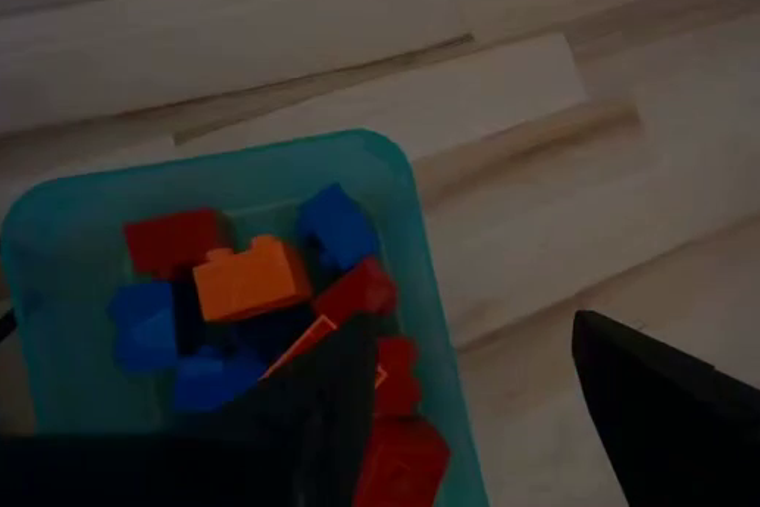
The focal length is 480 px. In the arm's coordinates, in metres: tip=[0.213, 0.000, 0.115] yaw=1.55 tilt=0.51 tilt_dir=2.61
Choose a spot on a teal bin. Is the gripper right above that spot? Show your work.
Teal bin: at (421, 257)
Going straight down, the gripper lands at: (397, 311)
Gap right in the picture ≈ 0.002 m
Gap up in the picture ≈ 0.021 m
Picture right, in the arm's axes = (cos(yaw), sin(yaw)) = (cos(1.55), sin(1.55)) = (0.021, 1.000)
Picture up, in the arm's axes = (-sin(yaw), cos(yaw)) = (-1.000, 0.021)
Move = gap right · picture right + gap up · picture up = 0.002 · (0.021, 1.000) + 0.021 · (-1.000, 0.021) = (-0.021, 0.002) m
New position = tip + move = (0.213, 0.000) + (-0.021, 0.002) = (0.192, 0.002) m
Distance to move = √((-0.021)² + 0.002²) = 0.021 m
Lined up (within 0.02 m)? 0.021 ≥ 0.02, so no
